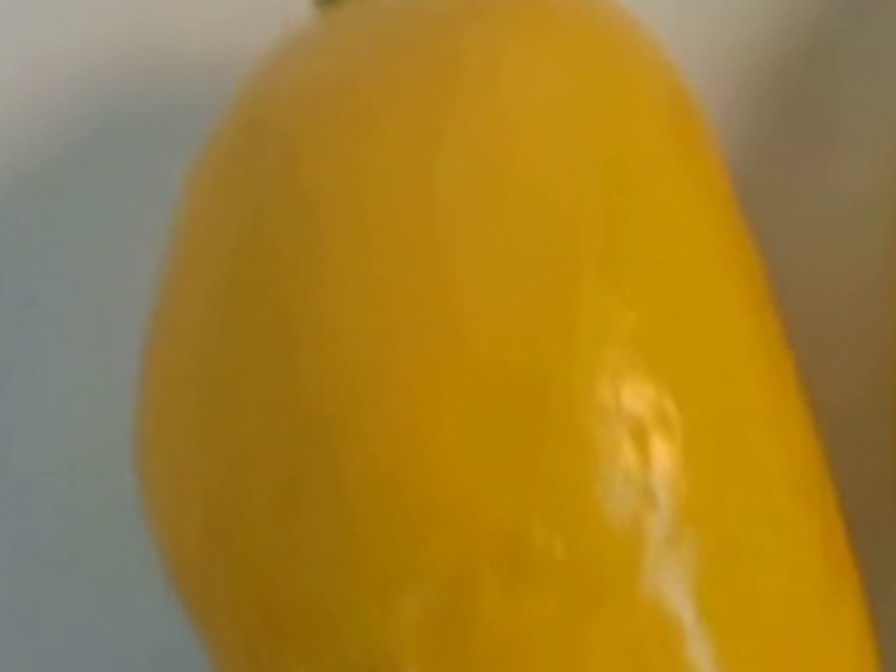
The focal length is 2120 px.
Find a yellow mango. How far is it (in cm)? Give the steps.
Position in the image: (495, 516)
Opposite edges: (215, 658), (822, 464)
Size in pixels = √((822 − 215)² + (658 − 464)²) = 637 px
True size ≈ 5.9 cm
Depth = focal length × true size / size in pixels = 2120 × 5.9 / 637 = 19.6 cm
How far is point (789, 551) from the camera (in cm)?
19.1
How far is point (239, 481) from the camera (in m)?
0.189
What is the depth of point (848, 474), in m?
0.247
